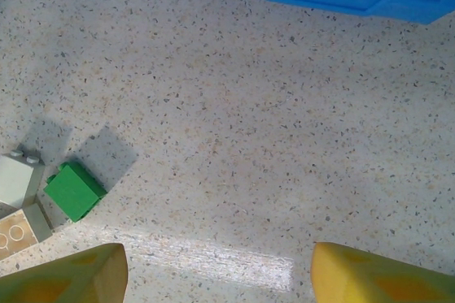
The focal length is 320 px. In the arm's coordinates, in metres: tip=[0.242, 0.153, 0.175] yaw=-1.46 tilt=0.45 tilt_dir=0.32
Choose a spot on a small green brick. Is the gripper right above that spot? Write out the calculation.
Small green brick: pixel (72, 188)
Spot straight below the gripper: (237, 180)
Gap right in the picture ~ -0.132 m
Gap up in the picture ~ -0.005 m
Picture right, in the arm's axes = (cos(yaw), sin(yaw)) = (cos(-1.46), sin(-1.46)) = (0.111, -0.994)
Picture up, in the arm's axes = (-sin(yaw), cos(yaw)) = (0.994, 0.111)
Move = gap right * picture right + gap up * picture up = -0.132 * (0.111, -0.994) + (-0.005) * (0.994, 0.111) = (-0.020, 0.131) m
Target = tip + move = (0.242, 0.153) + (-0.020, 0.131) = (0.222, 0.284) m
Distance to move = sqrt((-0.020)**2 + 0.131**2) = 0.133 m
Lined up (within 0.02 m)? 0.133 >= 0.02, so no
